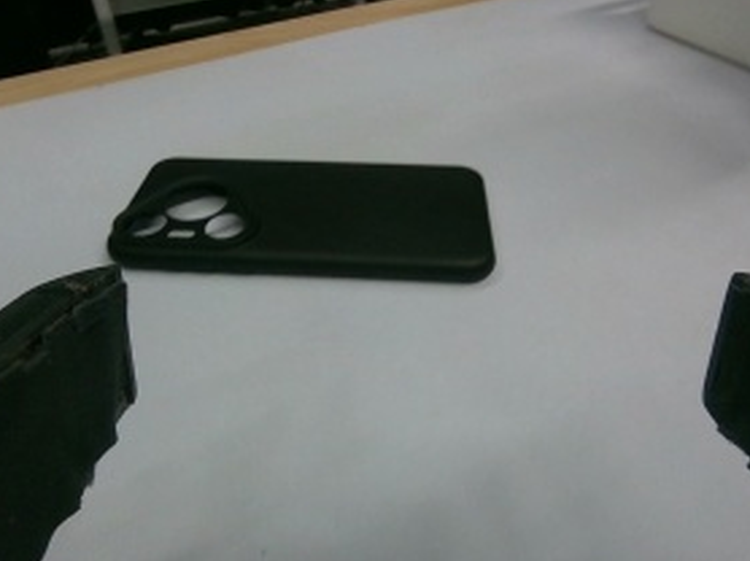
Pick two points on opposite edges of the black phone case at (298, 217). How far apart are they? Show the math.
True size ~ 16.0 cm
Edge pixels: (126, 211), (490, 225)
Size in pixels = sqrt((490 - 126)**2 + (225 - 211)**2) = 364 px
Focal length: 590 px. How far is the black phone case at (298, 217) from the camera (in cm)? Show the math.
Distance from the camera = focal length * true size / size in pixels = 590 * 16.0 / 364 = 25.9 cm
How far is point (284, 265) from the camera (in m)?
0.24
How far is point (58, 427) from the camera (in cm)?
7.2
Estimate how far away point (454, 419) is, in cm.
19.3
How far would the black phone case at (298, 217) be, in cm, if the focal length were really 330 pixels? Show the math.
Distance from the camera = focal length * true size / size in pixels = 330 * 16.0 / 364 = 14.5 cm
